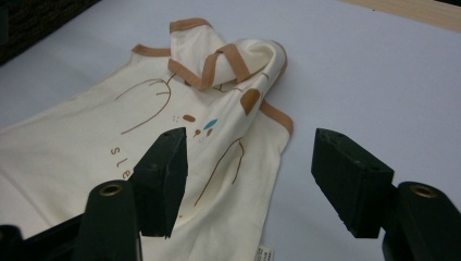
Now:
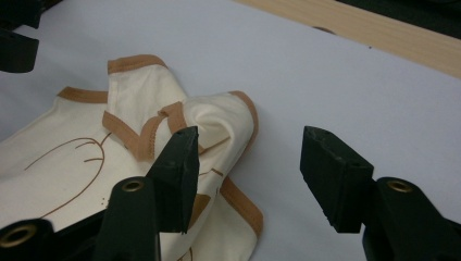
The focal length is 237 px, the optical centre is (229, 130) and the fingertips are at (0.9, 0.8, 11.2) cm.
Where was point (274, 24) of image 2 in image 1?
out of view
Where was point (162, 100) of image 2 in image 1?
[213, 49]
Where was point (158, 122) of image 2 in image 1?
[216, 57]
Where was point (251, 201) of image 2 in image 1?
[284, 113]
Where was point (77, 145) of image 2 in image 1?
[150, 83]
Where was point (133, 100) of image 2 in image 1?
[190, 51]
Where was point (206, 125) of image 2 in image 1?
[254, 51]
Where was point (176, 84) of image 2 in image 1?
[221, 40]
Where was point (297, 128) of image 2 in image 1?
[317, 67]
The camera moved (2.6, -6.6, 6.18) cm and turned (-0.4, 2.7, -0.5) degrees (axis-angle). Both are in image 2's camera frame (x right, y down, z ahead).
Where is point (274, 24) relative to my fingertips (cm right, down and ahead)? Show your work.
In image 1: out of view, so can't triangulate
Depth by eye ~ 25.9 cm
Right of the camera = (x - centre x) * depth / focal length = (274 - 229) * 25.9 / 237 = 4.9 cm
Down from the camera = (y - centre y) * depth / focal length = (24 - 130) * 25.9 / 237 = -11.6 cm
From the fingertips = (right, down, depth) - fingertips = (4.9, -11.6, 25.9) - (0.9, 0.8, 11.2) = (4.0, -12.4, 14.7) cm
If I closed now, would that point be between the fingertips? no
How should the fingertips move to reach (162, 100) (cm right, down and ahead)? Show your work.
In image 1: (213, 49)
Lens distortion: small
Corrected for the turn = (213, 49) rotated by (0.4, -2.7, 0.5) degrees = (202, 47)
Parallax in y = 47 - 100 = -53 px
Pixels from centre = 47 - 130 = -83 px
Depth = (focal length * move down - pixels from centre * move ahead) / parallax = (237 * (-6.6) - (-83) * 6.18) / (-53) = (-1564.2 - (-512.94)) / (-53) = -1051.26 / (-53) = 19.8 cm
Right of the camera = (x - centre x) * depth / focal length = (162 - 229) * 19.8 / 237 = -5.6 cm
Down from the camera = (y - centre y) * depth / focal length = (100 - 130) * 19.8 / 237 = -2.5 cm
From the fingertips = (right, down, depth) - fingertips = (-5.6, -2.5, 19.8) - (0.9, 0.8, 11.2) = (-6.5, -3.3, 8.6) cm
If I closed now, would that point be between the fingertips? no
